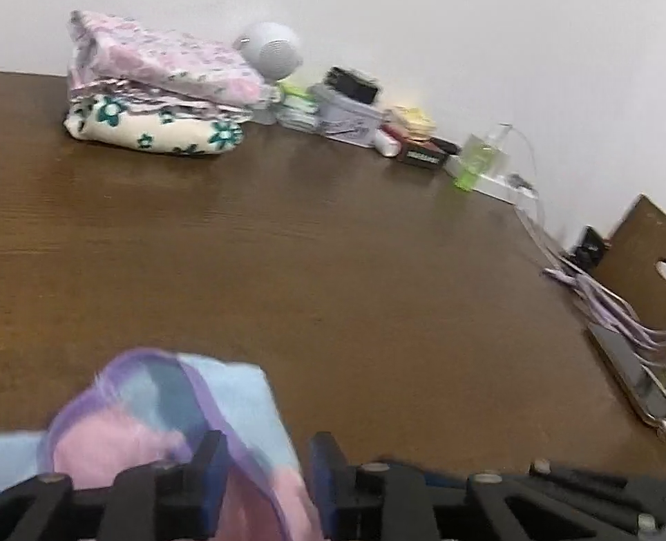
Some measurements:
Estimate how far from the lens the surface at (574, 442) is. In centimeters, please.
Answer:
38
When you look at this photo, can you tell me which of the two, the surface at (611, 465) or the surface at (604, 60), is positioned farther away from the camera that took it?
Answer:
surface at (604, 60)
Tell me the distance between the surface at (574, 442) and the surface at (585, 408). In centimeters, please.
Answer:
7
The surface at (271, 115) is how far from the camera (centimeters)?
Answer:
69
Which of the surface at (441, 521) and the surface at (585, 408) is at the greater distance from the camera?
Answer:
surface at (585, 408)
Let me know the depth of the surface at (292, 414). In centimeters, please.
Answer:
27
